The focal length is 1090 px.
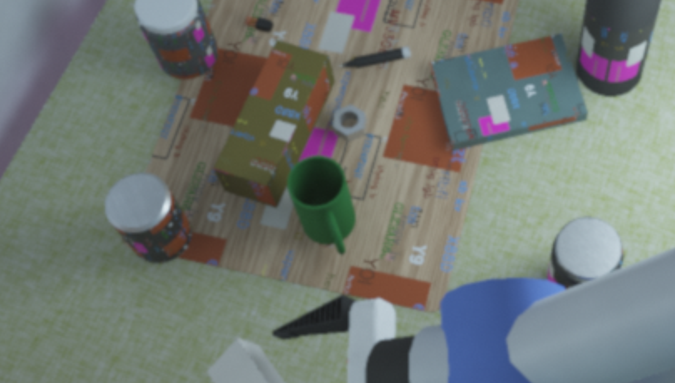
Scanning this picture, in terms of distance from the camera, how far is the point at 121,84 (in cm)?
147.8

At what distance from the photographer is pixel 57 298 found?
53.69 inches

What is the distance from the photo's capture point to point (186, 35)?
4.510 feet

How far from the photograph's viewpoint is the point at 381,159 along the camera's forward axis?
1385 mm

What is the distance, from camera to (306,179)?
131.2cm

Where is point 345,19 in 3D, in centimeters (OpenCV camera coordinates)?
(1.1, -23.2, 147.7)

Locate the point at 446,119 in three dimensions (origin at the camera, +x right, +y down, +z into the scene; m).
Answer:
(0.138, -0.091, 1.373)

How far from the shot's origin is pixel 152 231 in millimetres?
1276

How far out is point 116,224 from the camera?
127.1cm

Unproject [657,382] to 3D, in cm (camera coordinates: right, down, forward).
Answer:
(26.1, 15.6, 87.1)

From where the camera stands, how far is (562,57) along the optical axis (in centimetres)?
139.0

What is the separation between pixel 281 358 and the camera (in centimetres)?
129.8
